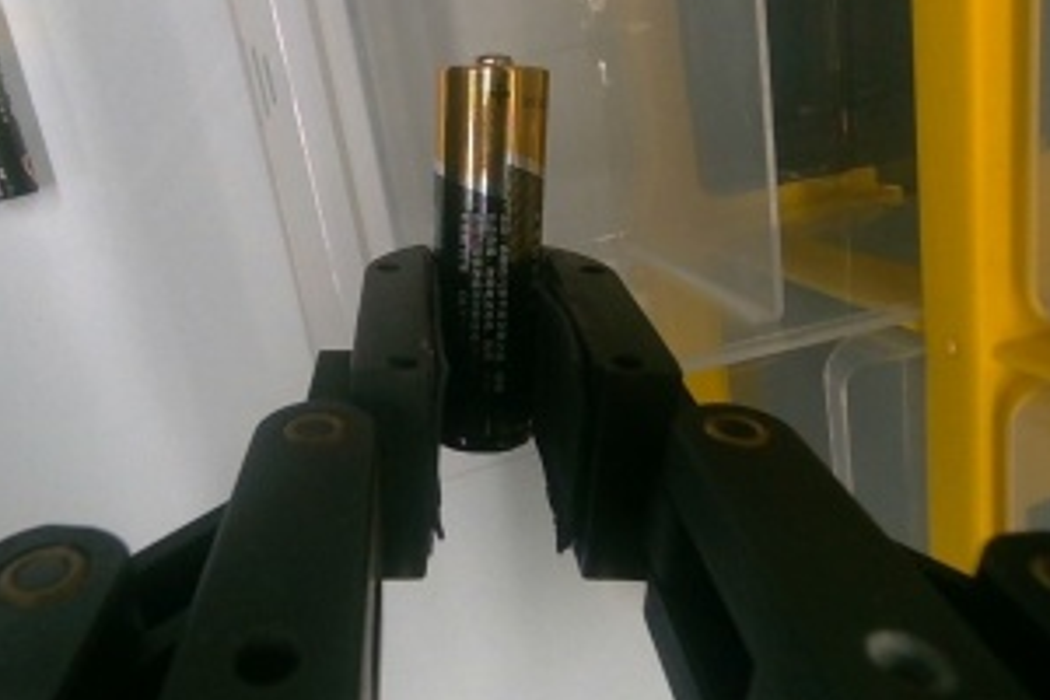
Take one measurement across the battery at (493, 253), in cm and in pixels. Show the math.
Actual span ≈ 1.3 cm
Edges: (439, 253), (537, 253)
Span in the image = 537 − 439 = 98 px
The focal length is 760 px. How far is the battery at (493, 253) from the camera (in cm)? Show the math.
Depth = focal length × actual span ÷ span in the image = 760 × 1.3 ÷ 98 = 10.1 cm
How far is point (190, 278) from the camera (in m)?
0.214
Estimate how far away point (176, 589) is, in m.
0.065
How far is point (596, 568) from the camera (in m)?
0.081
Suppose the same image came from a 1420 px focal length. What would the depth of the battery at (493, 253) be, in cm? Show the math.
Depth = focal length × actual span ÷ span in the image = 1420 × 1.3 ÷ 98 = 18.8 cm
